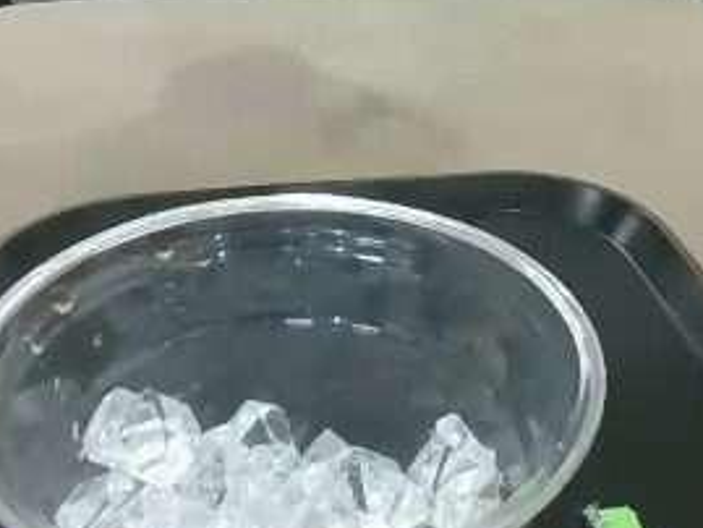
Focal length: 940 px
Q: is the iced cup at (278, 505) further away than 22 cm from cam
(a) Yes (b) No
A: (b) No
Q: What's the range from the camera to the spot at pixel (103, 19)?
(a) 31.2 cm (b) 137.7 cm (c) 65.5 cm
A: (c) 65.5 cm
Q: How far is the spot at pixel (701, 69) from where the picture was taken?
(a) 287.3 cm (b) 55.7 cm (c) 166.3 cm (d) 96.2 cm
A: (b) 55.7 cm
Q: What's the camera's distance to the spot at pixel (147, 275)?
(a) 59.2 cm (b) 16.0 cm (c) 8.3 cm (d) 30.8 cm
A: (b) 16.0 cm
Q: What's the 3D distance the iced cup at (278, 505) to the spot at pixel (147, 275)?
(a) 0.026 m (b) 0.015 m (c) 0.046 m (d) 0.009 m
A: (c) 0.046 m
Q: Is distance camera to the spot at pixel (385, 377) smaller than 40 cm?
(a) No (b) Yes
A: (b) Yes
